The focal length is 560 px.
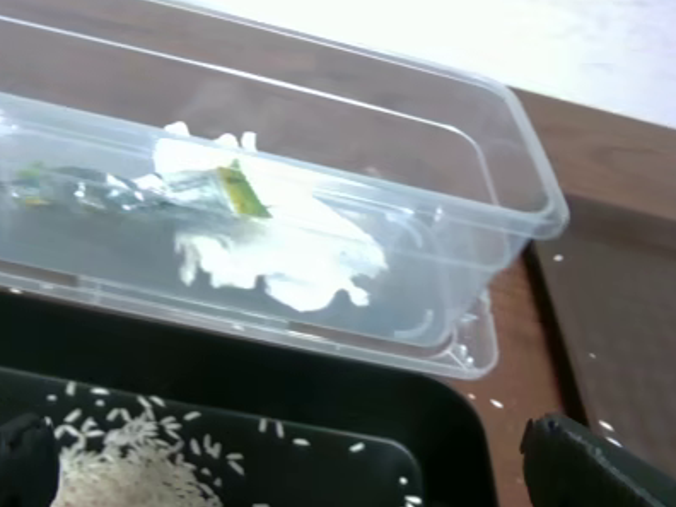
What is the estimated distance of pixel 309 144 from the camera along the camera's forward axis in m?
0.349

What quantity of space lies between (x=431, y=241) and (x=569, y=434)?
15.8 centimetres

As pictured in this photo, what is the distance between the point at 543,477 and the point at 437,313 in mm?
187

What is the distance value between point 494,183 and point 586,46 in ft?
1.167

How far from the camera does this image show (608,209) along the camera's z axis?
0.448m

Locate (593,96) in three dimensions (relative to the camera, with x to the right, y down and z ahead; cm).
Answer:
(26.7, -16.6, 60.5)

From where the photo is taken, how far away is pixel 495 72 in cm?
58.9

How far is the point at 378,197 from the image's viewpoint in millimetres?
224

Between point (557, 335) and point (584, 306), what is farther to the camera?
point (584, 306)

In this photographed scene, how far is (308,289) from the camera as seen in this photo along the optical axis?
10.61 inches

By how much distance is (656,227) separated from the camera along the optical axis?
1.461ft

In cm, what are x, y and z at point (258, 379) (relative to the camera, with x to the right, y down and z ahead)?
(-3.4, 5.4, 23.4)

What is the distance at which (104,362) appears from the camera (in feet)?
0.741

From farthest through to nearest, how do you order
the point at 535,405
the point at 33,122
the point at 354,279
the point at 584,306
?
the point at 584,306 > the point at 535,405 > the point at 354,279 > the point at 33,122

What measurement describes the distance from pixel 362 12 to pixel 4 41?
0.348 m

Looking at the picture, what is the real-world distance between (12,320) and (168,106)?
0.169 m

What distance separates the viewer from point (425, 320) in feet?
0.939

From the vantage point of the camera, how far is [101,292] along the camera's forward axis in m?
0.264

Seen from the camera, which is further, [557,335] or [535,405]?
[557,335]

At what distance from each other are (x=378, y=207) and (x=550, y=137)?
0.354 metres

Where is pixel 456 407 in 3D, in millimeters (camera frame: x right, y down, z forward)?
(48, 63, 232)

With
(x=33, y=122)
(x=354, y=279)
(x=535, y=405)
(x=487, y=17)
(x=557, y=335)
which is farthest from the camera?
(x=487, y=17)
